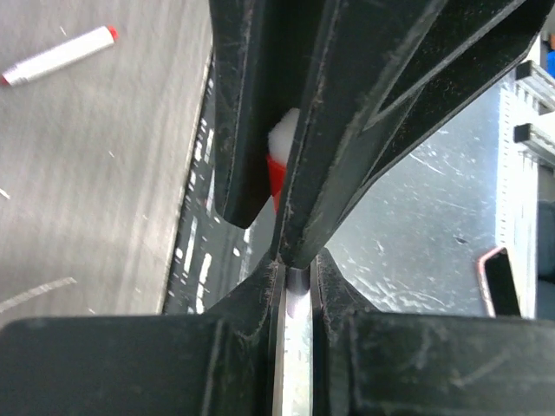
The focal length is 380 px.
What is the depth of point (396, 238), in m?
0.44
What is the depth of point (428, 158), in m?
0.48
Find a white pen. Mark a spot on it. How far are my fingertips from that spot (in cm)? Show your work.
Where the fingertips would meet: pixel (293, 255), depth ≈ 14.9 cm
White pen: pixel (94, 41), depth ≈ 27.2 cm
Ahead = object depth - fingertip depth = 27.2 - 14.9 = 12.3 cm
Right of the fingertips ≈ -14.9 cm
Down from the fingertips ≈ -14.2 cm
Distance = sqrt(ahead^2 + right^2 + down^2) = sqrt(12.3^2 + (-14.9)^2 + (-14.2)^2) = 24.0 cm
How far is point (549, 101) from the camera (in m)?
0.68
